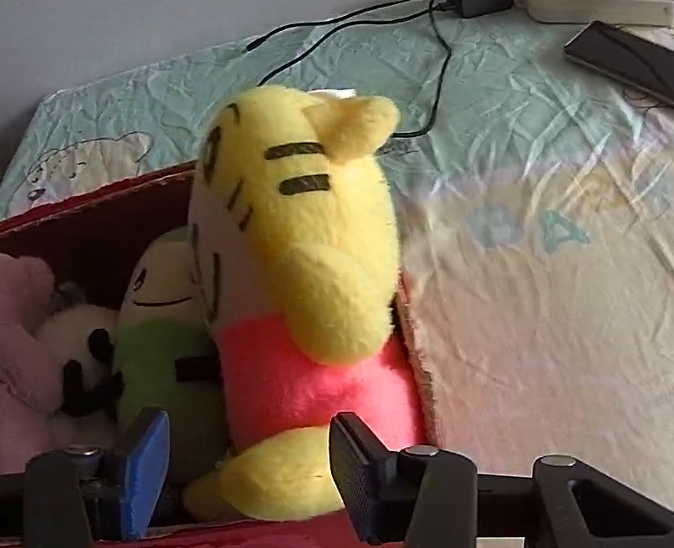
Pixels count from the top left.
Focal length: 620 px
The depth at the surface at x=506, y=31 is 565mm.
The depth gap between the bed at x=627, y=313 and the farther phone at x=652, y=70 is 120mm.
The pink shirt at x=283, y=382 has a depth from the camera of 206mm.
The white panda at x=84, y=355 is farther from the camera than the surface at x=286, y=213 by 80mm.
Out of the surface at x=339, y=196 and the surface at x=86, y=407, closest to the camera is the surface at x=339, y=196.
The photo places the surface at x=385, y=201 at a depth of 225mm.
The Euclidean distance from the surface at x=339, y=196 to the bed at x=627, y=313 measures 242mm.
